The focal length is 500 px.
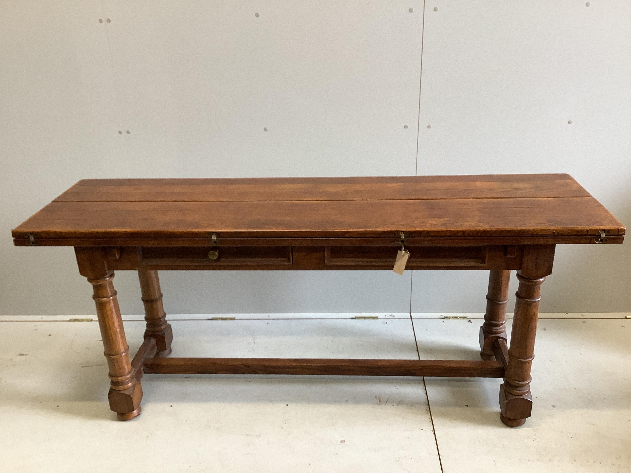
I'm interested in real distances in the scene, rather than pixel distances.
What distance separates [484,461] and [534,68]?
1.74 metres

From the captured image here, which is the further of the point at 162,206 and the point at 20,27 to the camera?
the point at 20,27

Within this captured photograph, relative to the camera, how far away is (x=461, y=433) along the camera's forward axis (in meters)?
2.00

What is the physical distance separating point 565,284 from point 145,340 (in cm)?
224

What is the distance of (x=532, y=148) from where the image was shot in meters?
2.47

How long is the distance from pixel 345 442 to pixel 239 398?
533mm

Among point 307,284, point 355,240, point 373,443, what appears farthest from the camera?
point 307,284

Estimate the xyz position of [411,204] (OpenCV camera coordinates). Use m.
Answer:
(0.36, -0.12, 1.88)

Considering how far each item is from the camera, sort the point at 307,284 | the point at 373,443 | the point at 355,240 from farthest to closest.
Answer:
1. the point at 307,284
2. the point at 373,443
3. the point at 355,240

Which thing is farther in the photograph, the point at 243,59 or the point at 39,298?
the point at 39,298

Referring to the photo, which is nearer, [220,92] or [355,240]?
[355,240]

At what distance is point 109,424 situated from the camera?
2.10 m

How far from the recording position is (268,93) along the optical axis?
2.42 m

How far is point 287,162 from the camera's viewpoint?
8.32 feet

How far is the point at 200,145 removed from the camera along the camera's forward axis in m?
2.52

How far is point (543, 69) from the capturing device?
234cm

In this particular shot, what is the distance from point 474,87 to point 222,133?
1.24 m

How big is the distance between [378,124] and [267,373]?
4.25 feet

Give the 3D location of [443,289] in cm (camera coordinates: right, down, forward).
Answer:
(71, 30, 278)

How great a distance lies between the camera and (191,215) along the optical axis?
1.83 m

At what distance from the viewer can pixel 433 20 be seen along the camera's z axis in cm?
228

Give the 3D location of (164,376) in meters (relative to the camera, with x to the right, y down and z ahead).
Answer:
(-0.72, 0.67, 2.38)

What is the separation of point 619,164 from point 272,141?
1734 millimetres
